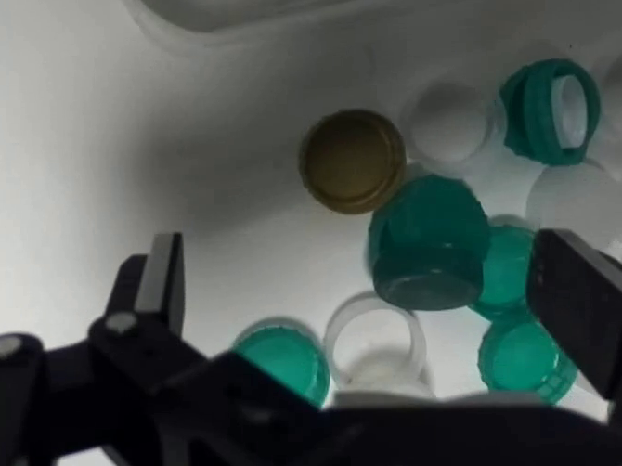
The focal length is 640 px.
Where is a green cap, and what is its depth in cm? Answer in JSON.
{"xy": [278, 345], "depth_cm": 25.0}
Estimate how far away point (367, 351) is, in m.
0.261
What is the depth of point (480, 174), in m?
0.258
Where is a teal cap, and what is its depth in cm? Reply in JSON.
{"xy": [500, 301], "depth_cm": 26.3}
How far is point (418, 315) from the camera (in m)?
0.263
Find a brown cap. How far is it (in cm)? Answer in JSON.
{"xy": [352, 146], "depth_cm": 24.2}
